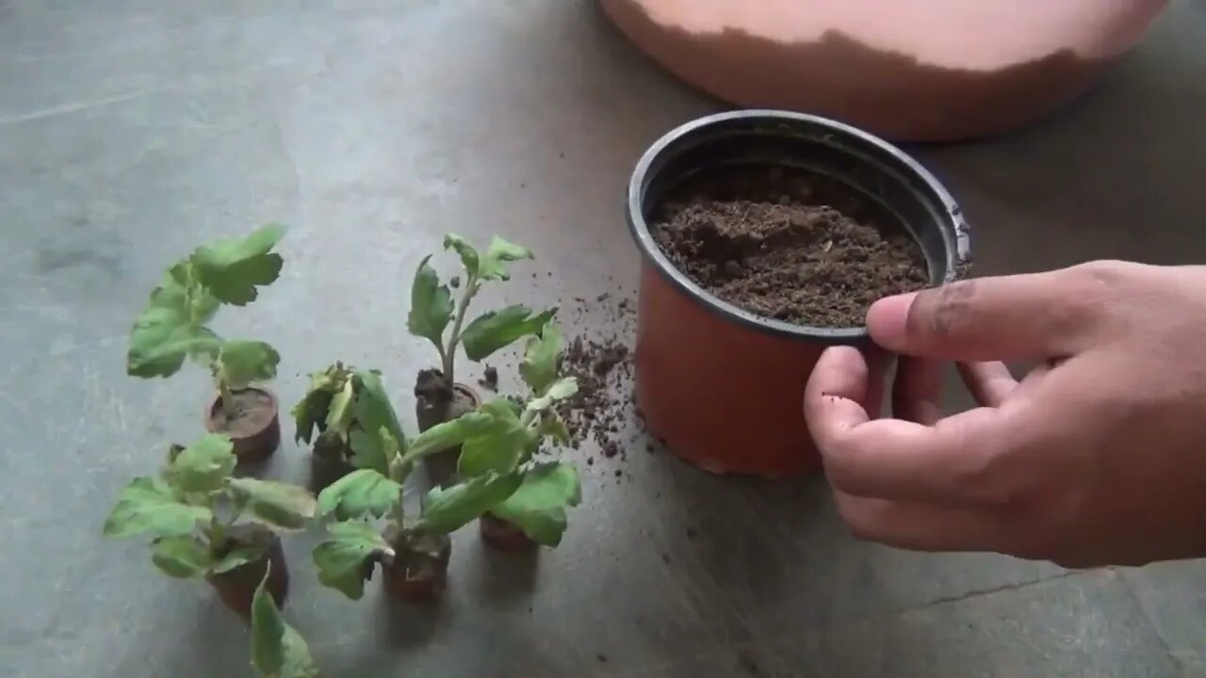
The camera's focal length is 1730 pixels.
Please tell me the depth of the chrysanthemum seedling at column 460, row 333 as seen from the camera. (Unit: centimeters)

59.5 cm

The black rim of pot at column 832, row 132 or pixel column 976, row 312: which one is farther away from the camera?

the black rim of pot at column 832, row 132

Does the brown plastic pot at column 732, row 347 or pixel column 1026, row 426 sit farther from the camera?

the brown plastic pot at column 732, row 347

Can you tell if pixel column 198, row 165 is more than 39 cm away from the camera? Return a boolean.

true

